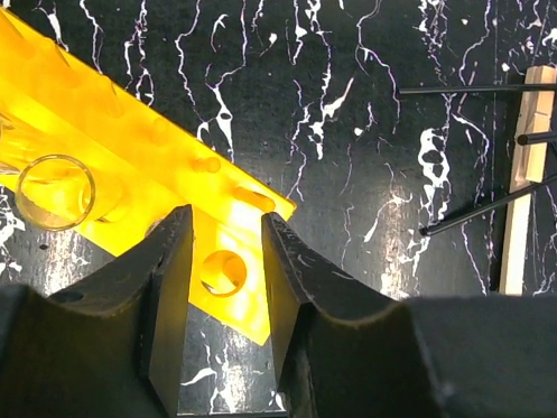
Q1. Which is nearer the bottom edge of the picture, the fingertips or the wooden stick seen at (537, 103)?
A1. the fingertips

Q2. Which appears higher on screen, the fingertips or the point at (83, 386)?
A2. the fingertips

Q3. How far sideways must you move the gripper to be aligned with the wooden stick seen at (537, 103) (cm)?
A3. 22.7 centimetres right

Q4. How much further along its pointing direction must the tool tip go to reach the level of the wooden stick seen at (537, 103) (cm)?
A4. ~16.4 centimetres

